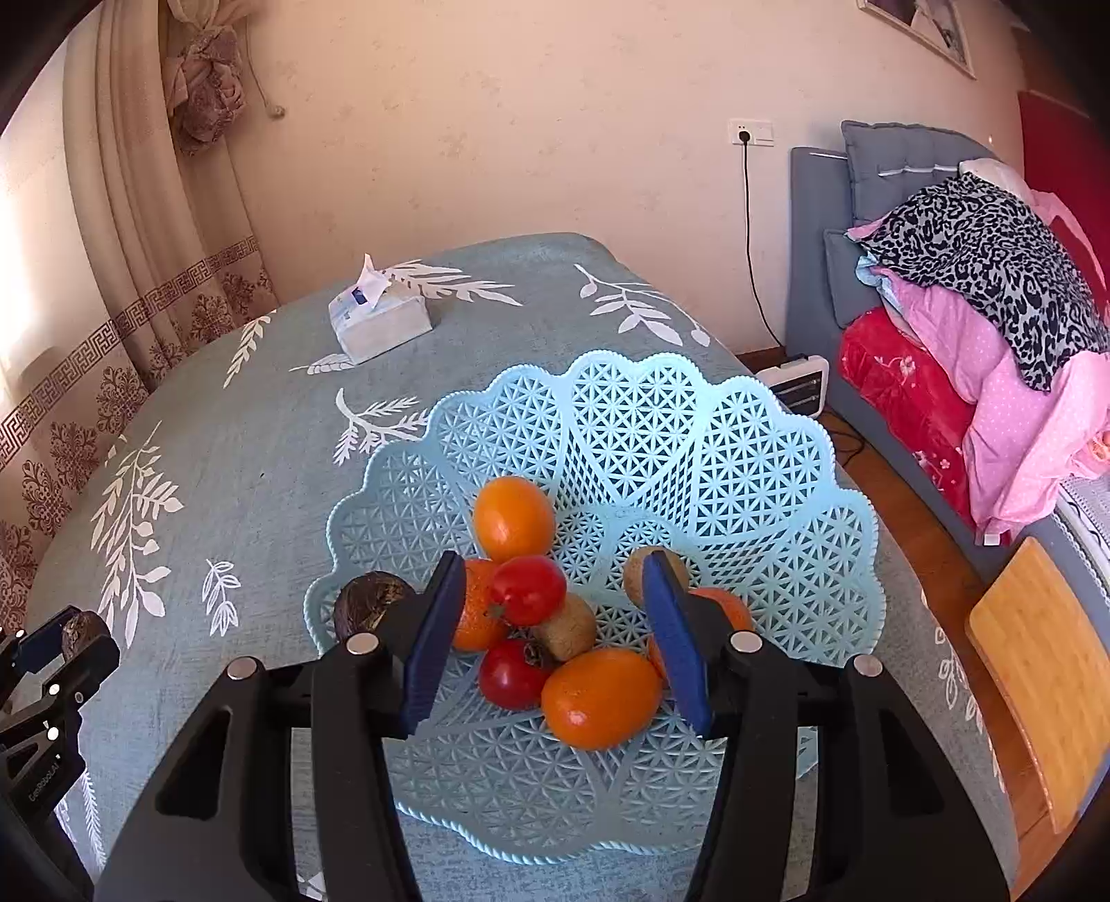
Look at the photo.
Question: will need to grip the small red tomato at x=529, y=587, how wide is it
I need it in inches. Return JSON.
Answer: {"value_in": 1.0}

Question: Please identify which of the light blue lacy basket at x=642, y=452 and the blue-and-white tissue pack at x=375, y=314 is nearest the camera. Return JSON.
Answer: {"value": "light blue lacy basket"}

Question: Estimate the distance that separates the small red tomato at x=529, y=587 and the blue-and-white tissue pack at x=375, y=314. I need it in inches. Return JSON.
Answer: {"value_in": 13.2}

